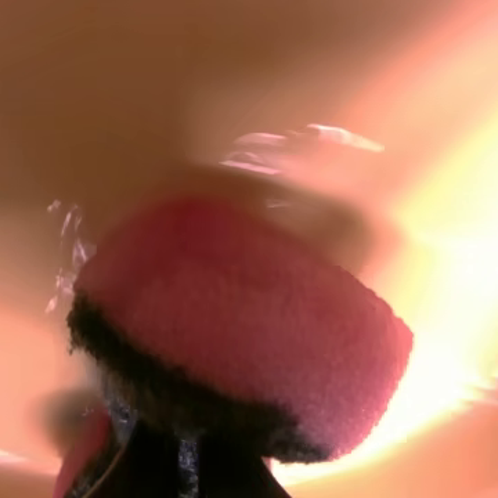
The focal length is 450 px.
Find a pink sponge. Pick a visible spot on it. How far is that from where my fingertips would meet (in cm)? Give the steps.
Where the fingertips would meet: pixel (182, 409), depth ~ 9.5 cm
Pink sponge: pixel (217, 296), depth ~ 6.7 cm
Ahead = object depth - fingertip depth = 6.7 - 9.5 = -2.8 cm
Right of the fingertips ~ 0.6 cm
Down from the fingertips ~ -2.7 cm
Distance = sqrt(ahead**2 + right**2 + down**2) = sqrt((-2.8)**2 + 0.6**2 + (-2.7)**2) = 3.9 cm
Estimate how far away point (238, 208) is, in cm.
7.5
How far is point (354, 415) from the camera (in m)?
0.074
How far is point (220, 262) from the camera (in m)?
0.069
